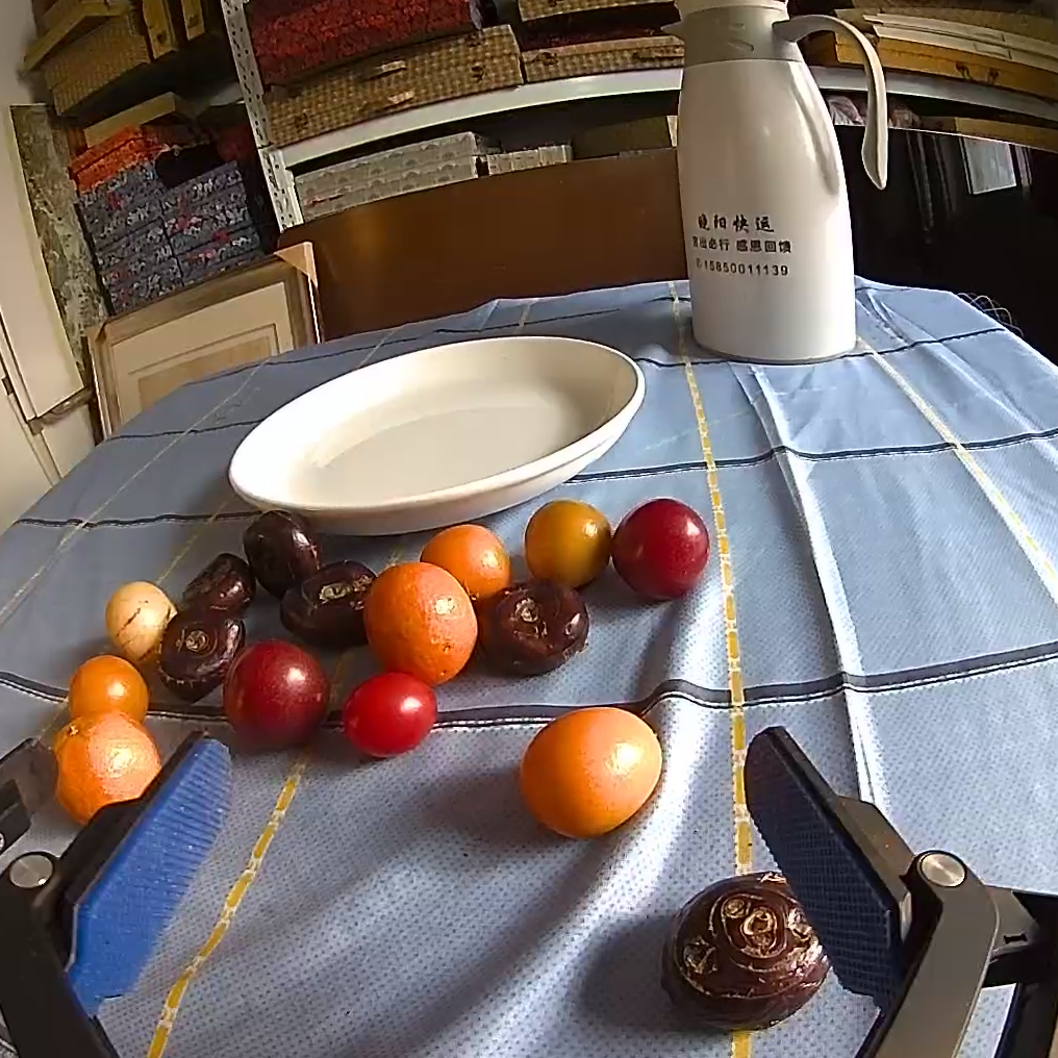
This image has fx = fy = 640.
width of the dark fruit at <535, 628>?
Answer:
3.9 cm
How far away from the viewer does the white jug sit?
Answer:
36.5 cm
